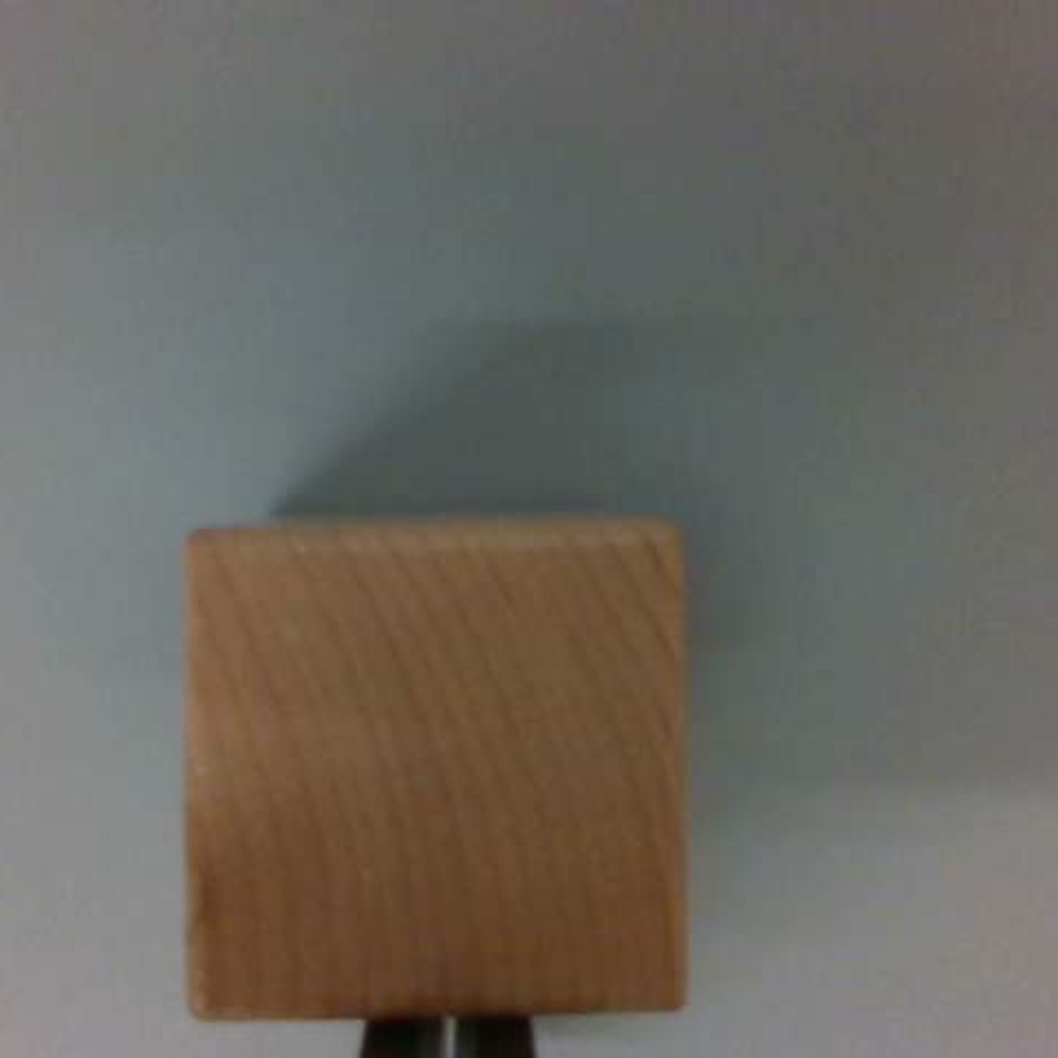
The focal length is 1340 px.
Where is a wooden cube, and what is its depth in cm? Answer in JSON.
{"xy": [437, 737], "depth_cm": 11.7}
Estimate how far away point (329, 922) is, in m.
0.119
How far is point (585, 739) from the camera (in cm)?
11.7
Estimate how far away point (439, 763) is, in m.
0.118
